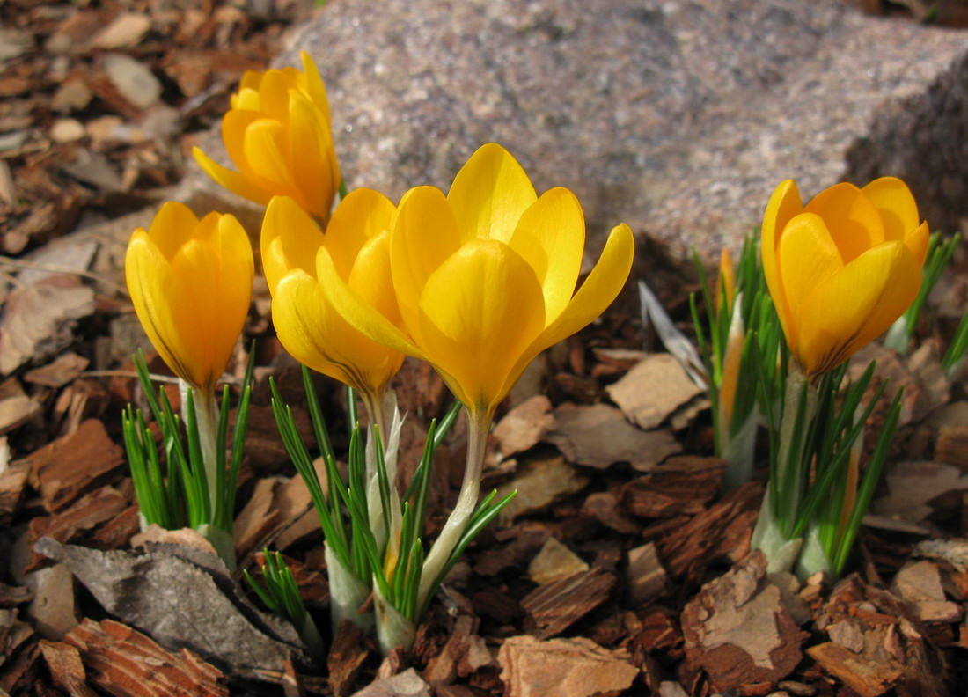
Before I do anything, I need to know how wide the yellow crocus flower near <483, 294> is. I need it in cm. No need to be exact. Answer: Just about 5 centimeters.
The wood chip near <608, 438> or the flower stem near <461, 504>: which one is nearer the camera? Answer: The flower stem is the nearer one.
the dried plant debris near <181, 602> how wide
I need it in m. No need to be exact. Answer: Something like 0.02 meters.
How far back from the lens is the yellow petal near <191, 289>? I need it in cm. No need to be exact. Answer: I'd estimate 26 centimeters.
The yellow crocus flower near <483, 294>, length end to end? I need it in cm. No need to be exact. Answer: 8 centimeters, roughly.
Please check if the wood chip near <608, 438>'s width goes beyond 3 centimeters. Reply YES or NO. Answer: NO
